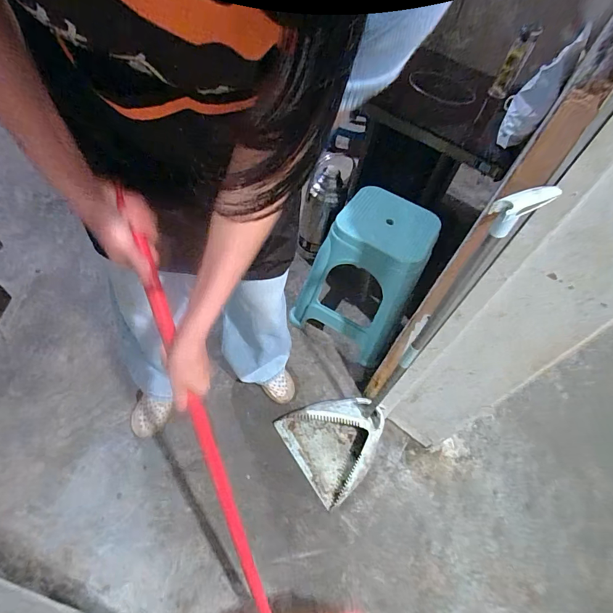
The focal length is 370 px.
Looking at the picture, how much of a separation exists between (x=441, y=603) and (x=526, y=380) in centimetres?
59.4

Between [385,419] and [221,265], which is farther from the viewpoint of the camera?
[385,419]

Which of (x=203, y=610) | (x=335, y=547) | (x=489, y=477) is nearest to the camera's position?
(x=203, y=610)

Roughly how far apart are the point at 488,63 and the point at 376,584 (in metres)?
1.625

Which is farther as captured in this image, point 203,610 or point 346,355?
point 346,355

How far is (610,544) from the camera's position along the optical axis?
3.428ft

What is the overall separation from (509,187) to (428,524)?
0.887 metres

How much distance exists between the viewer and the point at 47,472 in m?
0.933

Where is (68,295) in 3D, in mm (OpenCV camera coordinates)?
(-803, -36, 1243)

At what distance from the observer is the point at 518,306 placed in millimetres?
699

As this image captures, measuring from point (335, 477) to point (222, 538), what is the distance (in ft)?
1.055

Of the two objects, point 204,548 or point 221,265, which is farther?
point 204,548

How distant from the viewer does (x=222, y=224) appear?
17.50 inches

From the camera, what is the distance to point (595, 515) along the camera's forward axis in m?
1.089

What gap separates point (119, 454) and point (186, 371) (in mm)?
665

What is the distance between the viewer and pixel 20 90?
0.361m

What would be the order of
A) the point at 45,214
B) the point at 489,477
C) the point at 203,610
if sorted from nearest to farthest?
1. the point at 203,610
2. the point at 489,477
3. the point at 45,214

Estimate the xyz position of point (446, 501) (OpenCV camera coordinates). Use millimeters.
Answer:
(396, 554, 1044)

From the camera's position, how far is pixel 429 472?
108.3 centimetres

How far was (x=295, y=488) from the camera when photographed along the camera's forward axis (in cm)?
100.5

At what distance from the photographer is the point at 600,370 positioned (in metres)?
1.402

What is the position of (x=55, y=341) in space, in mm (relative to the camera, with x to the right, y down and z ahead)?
(-784, 111, 1151)

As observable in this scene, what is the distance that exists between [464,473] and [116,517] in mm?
958
